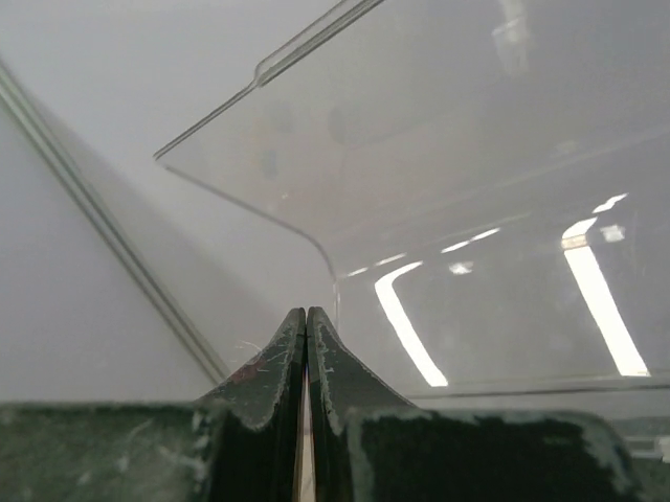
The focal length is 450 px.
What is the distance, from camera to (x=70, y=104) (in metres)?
0.715

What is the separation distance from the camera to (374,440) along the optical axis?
0.032 m

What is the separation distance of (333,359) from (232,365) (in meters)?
0.873

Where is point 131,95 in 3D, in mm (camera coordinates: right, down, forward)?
(-297, -226, 647)

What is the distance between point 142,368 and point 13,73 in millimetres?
560

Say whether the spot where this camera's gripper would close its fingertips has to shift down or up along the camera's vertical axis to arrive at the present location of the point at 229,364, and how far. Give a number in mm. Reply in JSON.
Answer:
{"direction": "down", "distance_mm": 212}

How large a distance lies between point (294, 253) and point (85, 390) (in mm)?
439

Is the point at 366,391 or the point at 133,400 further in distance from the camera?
the point at 133,400

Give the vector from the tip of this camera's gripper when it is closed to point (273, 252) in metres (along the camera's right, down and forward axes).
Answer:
(-0.085, -0.019, 0.543)

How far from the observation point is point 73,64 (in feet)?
2.178

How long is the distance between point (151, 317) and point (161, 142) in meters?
0.365

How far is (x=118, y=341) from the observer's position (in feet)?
2.659

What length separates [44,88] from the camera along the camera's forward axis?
72.3 centimetres

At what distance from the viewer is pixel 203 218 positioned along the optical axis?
719 mm

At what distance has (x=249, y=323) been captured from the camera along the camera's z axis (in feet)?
2.676

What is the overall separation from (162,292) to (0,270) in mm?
268

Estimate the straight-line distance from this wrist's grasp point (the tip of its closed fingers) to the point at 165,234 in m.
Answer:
0.700

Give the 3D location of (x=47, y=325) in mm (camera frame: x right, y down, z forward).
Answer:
(-476, 124, 727)

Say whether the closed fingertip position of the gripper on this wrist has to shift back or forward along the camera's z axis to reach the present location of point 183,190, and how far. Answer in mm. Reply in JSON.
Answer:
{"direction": "forward", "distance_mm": 557}

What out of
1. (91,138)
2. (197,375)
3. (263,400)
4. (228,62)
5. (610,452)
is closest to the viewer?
(610,452)

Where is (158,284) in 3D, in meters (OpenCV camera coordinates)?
(-0.344, 0.066, 0.869)

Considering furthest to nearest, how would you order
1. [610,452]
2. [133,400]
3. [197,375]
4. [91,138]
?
[197,375], [133,400], [91,138], [610,452]

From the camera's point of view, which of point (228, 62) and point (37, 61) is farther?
point (37, 61)

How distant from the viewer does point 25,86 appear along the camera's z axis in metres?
0.743

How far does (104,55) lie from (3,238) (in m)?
0.342

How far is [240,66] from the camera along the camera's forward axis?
1.782 feet
